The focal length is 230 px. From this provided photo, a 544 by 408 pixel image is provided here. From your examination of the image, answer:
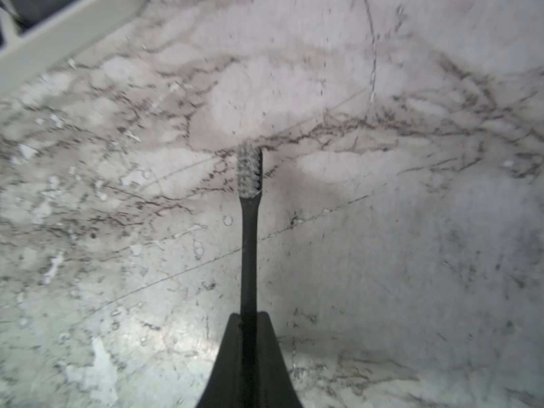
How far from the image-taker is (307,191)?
4.89 inches

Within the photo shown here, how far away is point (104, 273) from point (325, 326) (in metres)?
0.123

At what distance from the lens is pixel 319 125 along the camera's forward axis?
0.126m

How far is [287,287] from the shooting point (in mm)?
122

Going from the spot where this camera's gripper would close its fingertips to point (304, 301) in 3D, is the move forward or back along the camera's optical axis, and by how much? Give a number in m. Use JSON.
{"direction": "forward", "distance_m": 0.025}

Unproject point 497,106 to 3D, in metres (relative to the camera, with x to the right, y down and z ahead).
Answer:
(0.114, -0.046, 0.128)

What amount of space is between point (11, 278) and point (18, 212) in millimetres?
36

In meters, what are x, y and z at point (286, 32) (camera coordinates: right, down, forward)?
(0.007, -0.091, 0.128)

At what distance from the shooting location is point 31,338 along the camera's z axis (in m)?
0.119

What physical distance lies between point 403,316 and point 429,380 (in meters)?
0.029

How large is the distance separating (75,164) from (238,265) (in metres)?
0.111

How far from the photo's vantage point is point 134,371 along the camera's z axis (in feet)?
0.387

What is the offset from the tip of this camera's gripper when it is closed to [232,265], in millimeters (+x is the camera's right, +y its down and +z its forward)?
(-13, -18, 26)

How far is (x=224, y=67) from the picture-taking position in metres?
0.126

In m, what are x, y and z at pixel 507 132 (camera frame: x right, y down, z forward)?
(0.118, -0.034, 0.128)

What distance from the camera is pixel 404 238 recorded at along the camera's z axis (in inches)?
4.88

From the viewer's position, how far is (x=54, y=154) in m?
0.123

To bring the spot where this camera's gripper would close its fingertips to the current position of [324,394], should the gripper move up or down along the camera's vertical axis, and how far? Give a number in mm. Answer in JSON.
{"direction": "down", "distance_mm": 40}

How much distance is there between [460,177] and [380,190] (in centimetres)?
3.9

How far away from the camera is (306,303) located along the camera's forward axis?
121mm

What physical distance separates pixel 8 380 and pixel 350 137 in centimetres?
23.1

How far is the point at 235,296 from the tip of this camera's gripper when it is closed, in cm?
2.8
